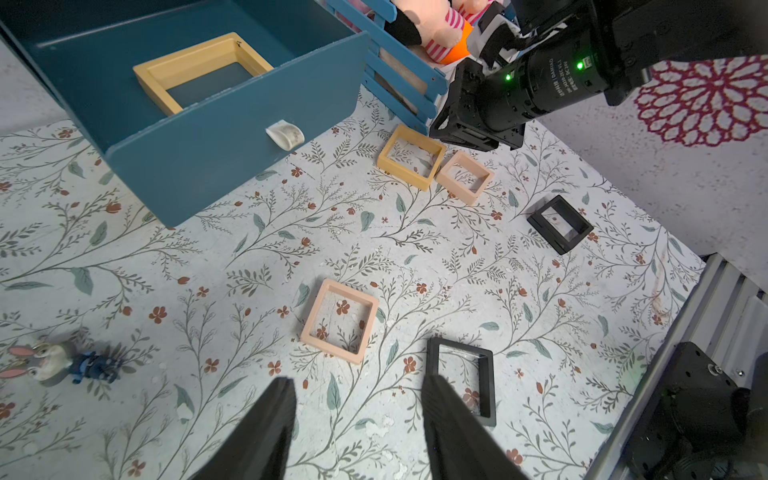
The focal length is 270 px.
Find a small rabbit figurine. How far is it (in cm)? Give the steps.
Position in the image: (52, 361)
Endpoints: (60, 343), (61, 380)
Span in pixels = √((61 - 60)² + (380 - 343)²) = 37 px
Physical span ≈ 3.1 cm
Distance from the camera = focal length · physical span / span in pixels = 270 · 3.1 / 37 = 22.6 cm
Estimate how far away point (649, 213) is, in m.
0.525
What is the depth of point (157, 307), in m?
0.285
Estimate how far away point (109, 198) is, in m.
0.332
